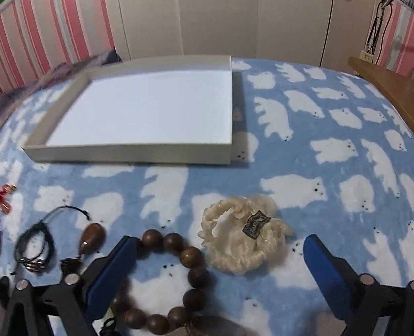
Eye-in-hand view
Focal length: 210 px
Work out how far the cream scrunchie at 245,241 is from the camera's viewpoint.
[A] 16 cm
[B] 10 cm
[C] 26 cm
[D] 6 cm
[A] 16 cm
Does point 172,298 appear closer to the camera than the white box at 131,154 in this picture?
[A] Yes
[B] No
[A] Yes
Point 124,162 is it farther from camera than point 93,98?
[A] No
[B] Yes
[A] No
